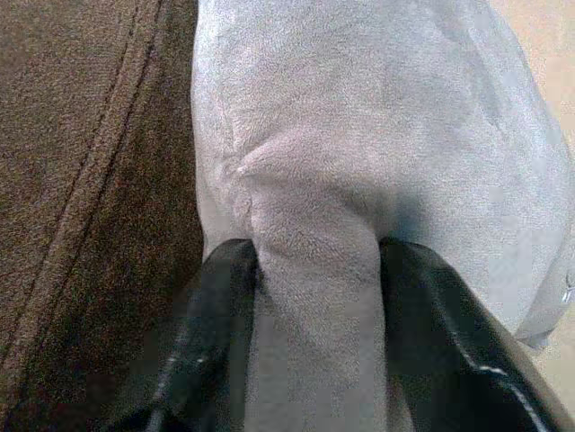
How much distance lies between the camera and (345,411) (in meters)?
0.080

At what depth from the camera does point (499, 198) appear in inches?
4.43

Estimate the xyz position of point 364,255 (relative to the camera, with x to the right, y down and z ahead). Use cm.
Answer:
(1.7, 0.9, 8.5)

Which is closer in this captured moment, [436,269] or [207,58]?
[436,269]

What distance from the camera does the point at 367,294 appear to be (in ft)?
0.275

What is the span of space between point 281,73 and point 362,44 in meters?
0.022

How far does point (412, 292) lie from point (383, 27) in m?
0.068

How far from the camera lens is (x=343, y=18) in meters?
0.095

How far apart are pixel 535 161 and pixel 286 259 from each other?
107 millimetres

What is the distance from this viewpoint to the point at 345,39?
9.4cm

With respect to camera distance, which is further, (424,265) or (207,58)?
(207,58)

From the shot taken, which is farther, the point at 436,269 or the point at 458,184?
the point at 458,184

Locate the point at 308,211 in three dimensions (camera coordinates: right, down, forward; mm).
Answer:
(4, -1, 86)

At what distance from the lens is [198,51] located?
0.111 m

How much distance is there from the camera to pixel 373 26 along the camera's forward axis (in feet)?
0.312

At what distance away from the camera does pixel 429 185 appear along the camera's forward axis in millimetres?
95

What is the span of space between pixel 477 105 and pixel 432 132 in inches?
1.01

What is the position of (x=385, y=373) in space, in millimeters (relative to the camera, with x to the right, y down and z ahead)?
(22, 36, 83)

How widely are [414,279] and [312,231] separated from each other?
0.081 feet

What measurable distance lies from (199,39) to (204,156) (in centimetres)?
3.6

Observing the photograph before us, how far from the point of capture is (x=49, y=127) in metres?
0.113
